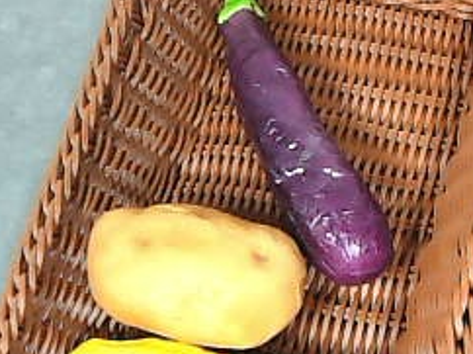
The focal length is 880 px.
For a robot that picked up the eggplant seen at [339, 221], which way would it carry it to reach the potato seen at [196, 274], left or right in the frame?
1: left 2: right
1
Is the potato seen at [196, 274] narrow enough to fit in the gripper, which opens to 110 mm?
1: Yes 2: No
1
